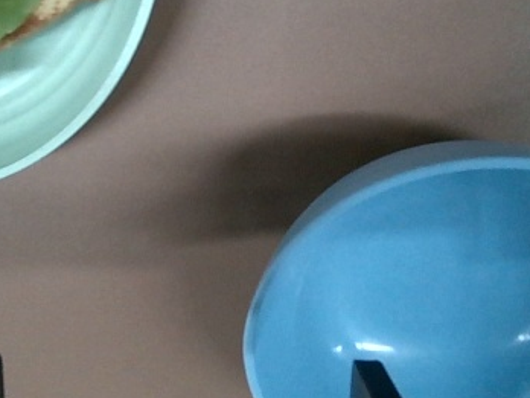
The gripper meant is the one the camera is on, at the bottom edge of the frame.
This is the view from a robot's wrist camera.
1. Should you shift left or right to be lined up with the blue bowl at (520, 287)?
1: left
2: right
2
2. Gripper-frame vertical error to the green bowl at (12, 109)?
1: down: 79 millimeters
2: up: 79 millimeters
2
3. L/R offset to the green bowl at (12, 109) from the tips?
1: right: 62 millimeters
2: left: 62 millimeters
2
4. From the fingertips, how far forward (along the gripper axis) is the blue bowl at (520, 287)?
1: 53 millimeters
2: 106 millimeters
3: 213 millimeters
1
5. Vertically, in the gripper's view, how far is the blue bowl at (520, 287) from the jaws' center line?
Up: 14 millimeters.
